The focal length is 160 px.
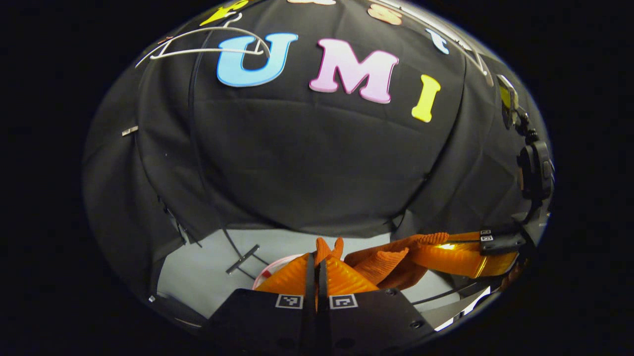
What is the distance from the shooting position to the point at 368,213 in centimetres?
101.7

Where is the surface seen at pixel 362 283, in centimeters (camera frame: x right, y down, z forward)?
(3.1, 7.7, 8.1)

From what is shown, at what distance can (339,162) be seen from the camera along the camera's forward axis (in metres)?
0.701

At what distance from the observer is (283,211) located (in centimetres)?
88.1

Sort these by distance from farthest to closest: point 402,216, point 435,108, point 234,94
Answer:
point 402,216, point 435,108, point 234,94

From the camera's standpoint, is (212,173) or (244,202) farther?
(244,202)

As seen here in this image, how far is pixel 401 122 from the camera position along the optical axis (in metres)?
0.595

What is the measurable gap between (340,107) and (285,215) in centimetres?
71.7

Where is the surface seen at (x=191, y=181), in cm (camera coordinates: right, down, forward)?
(-66.8, 0.2, 65.1)

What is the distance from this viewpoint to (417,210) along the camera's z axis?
3.188ft

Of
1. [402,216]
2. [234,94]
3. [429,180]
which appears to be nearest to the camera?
[234,94]

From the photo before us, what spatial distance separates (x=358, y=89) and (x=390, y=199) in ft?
2.515

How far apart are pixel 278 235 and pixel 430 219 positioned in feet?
3.612

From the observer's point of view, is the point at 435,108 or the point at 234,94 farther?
the point at 435,108

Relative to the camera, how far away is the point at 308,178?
73.6 cm

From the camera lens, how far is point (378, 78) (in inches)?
18.47

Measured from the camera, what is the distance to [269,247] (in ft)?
3.196

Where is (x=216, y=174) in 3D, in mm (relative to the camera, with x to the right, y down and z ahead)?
(-482, -36, 651)

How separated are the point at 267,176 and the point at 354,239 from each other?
87.8cm

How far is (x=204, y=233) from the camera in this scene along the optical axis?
3.073ft

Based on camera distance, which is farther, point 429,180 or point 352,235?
point 352,235

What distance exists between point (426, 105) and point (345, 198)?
72.2cm

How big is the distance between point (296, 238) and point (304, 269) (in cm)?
103.6
